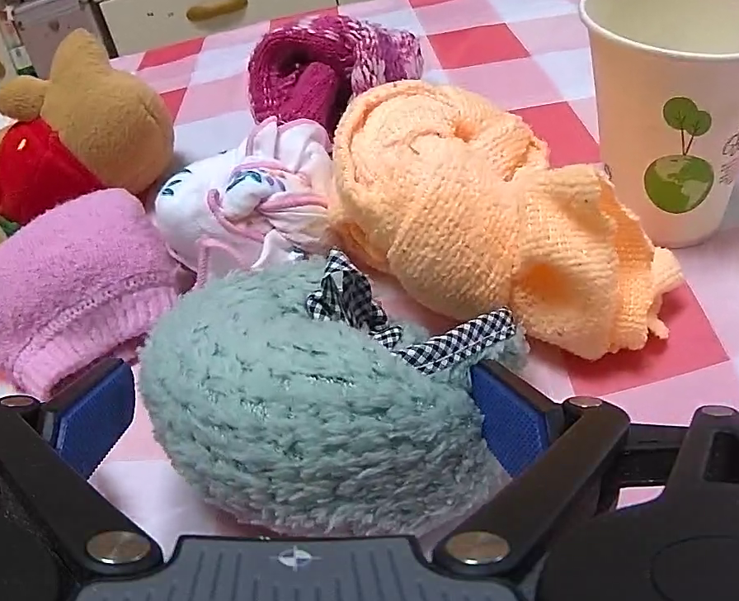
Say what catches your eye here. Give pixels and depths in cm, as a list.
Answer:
- orange knit (467, 210): 17.4 cm
- grey-green fluffy knit (302, 407): 11.1 cm

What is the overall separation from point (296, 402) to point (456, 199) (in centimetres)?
8.7

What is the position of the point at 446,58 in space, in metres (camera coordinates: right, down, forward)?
(0.049, -0.146, 0.353)

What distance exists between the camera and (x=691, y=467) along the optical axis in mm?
74

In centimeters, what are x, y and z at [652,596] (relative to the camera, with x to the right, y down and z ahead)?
(2.9, 3.0, 5.2)

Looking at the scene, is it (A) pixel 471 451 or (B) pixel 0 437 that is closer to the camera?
(B) pixel 0 437

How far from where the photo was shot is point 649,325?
0.185 m

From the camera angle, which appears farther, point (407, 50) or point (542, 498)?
point (407, 50)

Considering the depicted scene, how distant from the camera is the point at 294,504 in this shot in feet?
0.377

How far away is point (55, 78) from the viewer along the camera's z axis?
251mm

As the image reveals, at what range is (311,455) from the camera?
0.110 meters

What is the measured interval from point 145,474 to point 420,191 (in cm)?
12.3

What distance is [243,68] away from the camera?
39.1 centimetres

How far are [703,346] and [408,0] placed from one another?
0.356m

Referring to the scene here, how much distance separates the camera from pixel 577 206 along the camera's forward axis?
16.1 centimetres

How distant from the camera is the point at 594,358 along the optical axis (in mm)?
183

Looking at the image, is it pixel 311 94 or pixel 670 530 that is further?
pixel 311 94

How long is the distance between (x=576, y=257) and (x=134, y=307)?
0.151m
